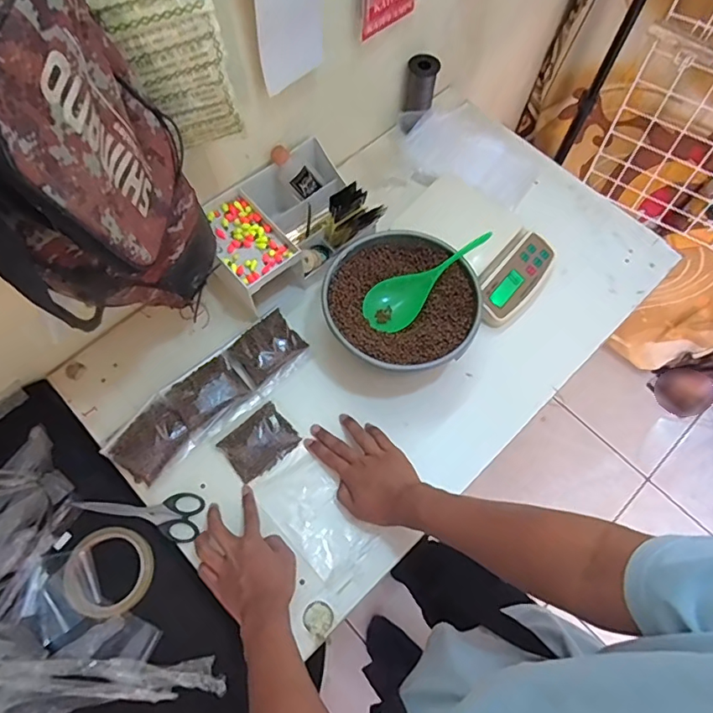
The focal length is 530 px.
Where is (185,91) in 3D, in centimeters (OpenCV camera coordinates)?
(-16.5, -25.6, 50.9)

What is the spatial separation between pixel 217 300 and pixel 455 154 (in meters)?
0.446

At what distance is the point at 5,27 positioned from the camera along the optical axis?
298mm

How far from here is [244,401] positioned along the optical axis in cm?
68.5

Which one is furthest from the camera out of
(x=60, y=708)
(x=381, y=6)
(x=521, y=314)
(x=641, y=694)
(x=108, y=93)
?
(x=521, y=314)

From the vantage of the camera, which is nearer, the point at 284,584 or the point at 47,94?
the point at 47,94

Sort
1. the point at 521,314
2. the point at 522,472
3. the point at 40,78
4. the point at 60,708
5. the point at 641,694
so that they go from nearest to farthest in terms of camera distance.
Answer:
the point at 641,694 → the point at 40,78 → the point at 60,708 → the point at 521,314 → the point at 522,472

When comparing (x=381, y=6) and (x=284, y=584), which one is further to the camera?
(x=381, y=6)

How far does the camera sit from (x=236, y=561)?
1.877 ft

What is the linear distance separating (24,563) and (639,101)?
1.244m

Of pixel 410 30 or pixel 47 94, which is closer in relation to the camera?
pixel 47 94

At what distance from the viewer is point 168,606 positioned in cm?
59.7

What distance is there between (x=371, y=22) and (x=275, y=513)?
637 millimetres

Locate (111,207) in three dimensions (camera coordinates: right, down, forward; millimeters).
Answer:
(-189, -115, 407)

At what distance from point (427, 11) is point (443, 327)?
1.586ft

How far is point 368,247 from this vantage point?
0.713 metres

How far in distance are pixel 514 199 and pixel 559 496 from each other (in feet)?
2.652

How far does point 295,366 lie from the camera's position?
725mm

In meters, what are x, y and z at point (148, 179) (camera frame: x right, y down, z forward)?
(-0.180, -0.154, 0.456)

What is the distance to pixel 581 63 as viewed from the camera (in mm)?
1061

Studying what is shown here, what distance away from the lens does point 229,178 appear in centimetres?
71.1

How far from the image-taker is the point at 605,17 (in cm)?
98.2

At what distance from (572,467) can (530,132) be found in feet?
2.768
